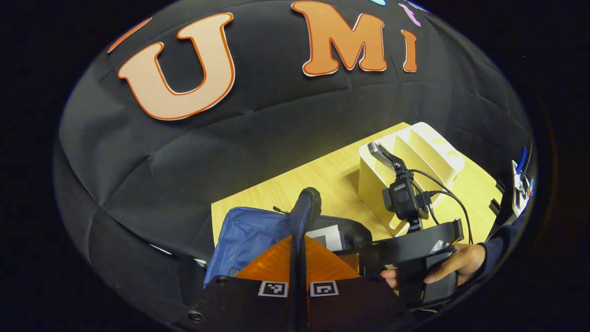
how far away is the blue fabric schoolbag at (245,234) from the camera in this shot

35.7 cm

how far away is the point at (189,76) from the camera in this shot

26.2 cm

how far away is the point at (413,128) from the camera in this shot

43.6 cm

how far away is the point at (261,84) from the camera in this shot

35.5 cm

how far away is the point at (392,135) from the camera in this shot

42.3 cm

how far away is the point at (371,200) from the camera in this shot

42.0 cm

